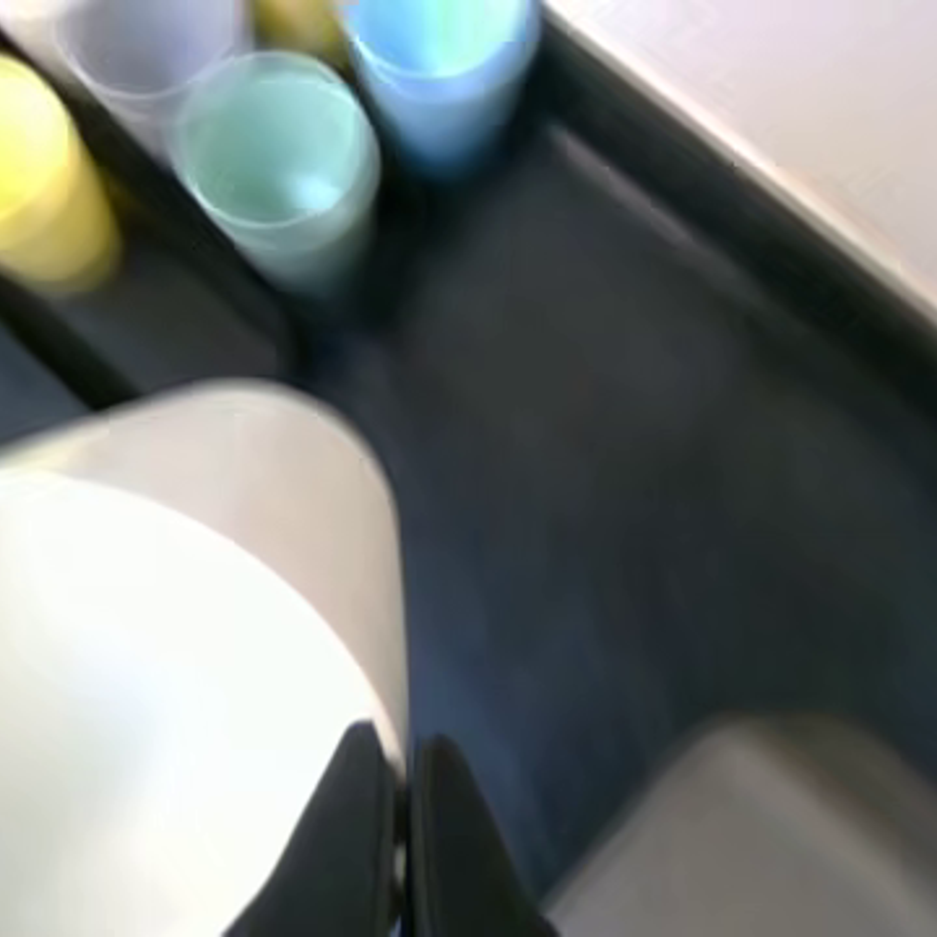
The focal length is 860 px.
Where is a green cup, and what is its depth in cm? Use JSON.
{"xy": [271, 141], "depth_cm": 34.2}
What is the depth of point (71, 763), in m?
0.122
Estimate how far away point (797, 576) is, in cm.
38.0
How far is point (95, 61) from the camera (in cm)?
34.6
